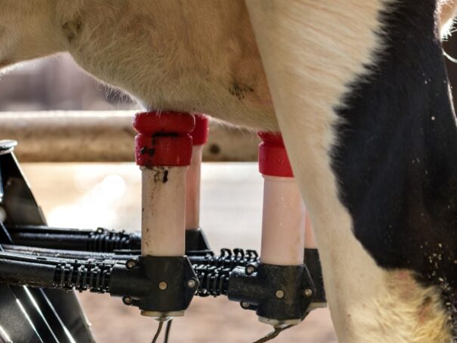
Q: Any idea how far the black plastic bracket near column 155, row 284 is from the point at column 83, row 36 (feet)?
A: 0.9 ft
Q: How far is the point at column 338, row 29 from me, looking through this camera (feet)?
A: 4.2 ft
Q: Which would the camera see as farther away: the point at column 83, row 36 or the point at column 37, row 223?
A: The point at column 37, row 223
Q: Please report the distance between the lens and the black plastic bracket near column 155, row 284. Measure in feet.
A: 4.9 ft
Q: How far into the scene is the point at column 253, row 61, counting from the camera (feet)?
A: 4.7 ft
